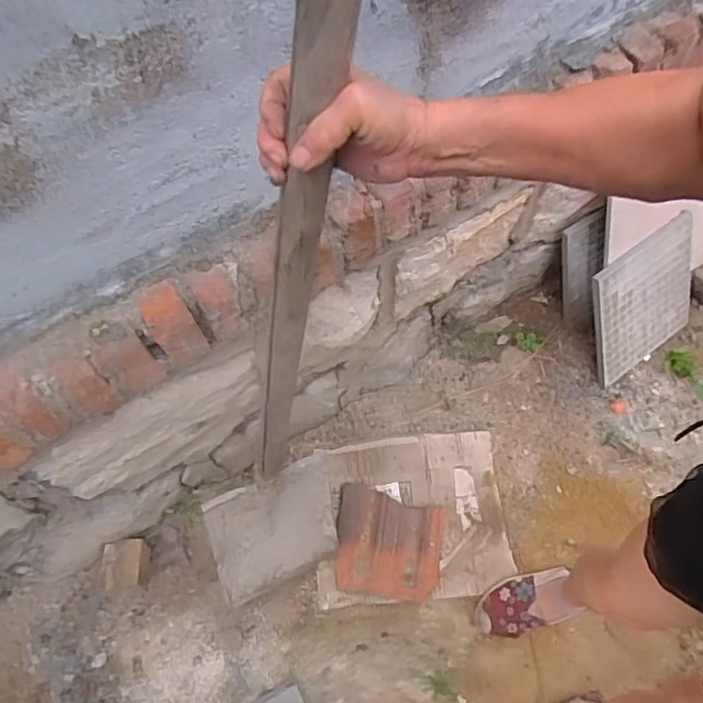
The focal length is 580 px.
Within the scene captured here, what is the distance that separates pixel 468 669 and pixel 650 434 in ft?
2.20

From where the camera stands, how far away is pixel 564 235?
1.30 metres

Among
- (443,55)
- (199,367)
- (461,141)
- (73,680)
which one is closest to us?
(461,141)

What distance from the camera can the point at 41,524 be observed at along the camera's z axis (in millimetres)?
1023

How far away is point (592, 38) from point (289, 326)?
788 mm

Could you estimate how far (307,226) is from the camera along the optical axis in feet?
1.50

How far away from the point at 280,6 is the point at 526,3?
1.319ft

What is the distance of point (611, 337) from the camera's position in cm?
133.9

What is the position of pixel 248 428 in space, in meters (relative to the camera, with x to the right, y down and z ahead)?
(-0.206, 0.154, 1.156)

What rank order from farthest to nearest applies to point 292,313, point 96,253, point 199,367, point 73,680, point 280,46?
1. point 73,680
2. point 199,367
3. point 96,253
4. point 280,46
5. point 292,313

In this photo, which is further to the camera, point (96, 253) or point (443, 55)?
point (443, 55)

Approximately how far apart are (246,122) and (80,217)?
22.0 cm

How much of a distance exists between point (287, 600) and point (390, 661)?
0.766 feet

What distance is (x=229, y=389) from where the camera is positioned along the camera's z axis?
100.2 centimetres

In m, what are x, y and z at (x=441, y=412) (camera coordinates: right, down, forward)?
(0.208, 0.140, 1.338)

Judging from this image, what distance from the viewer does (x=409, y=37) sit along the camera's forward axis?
731 millimetres

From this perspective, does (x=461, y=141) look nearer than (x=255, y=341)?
Yes

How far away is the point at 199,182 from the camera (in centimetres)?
71.3

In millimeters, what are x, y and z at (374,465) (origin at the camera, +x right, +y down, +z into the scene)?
(50, 249, 1266)

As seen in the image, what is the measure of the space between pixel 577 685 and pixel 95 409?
1024 mm

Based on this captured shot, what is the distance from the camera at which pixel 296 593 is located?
3.885 ft

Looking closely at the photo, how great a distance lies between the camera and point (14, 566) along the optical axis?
108.7cm

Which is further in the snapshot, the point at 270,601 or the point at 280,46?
the point at 270,601
